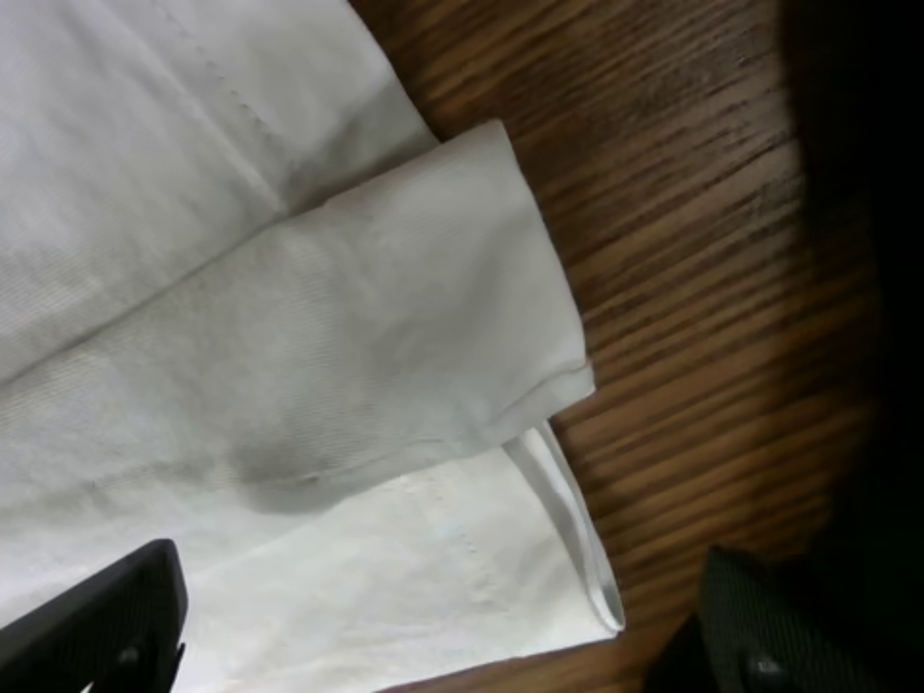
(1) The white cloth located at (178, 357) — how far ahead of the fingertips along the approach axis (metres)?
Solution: ~0.022 m
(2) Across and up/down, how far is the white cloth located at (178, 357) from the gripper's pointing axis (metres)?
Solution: 0.047 m left and 0.026 m up
